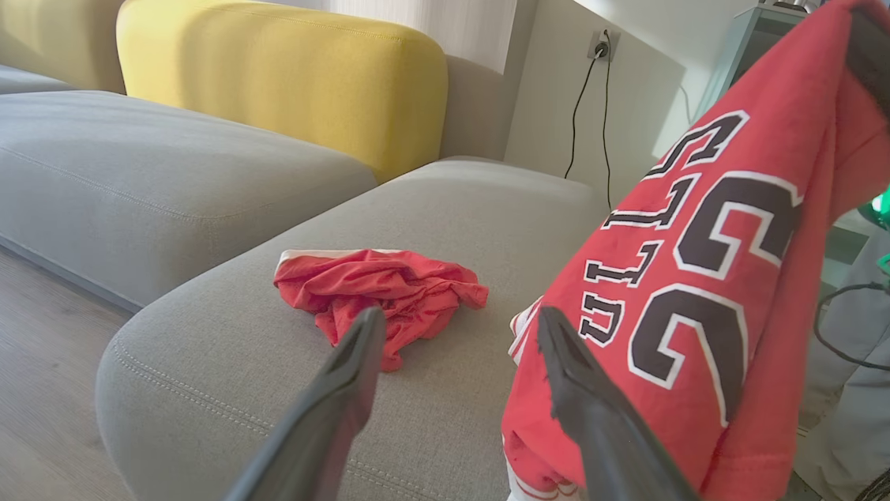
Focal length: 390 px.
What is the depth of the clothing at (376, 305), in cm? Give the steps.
Actual size: about 18.0 cm
Edge pixels: (275, 277), (445, 325)
Size in pixels = sqrt((445 - 275)^2 + (325 - 277)^2) = 177 px
Depth = focal length * actual size / size in pixels = 390 * 18.0 / 177 = 39.7 cm
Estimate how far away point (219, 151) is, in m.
0.822
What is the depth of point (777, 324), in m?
0.136
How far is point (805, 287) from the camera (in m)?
0.134
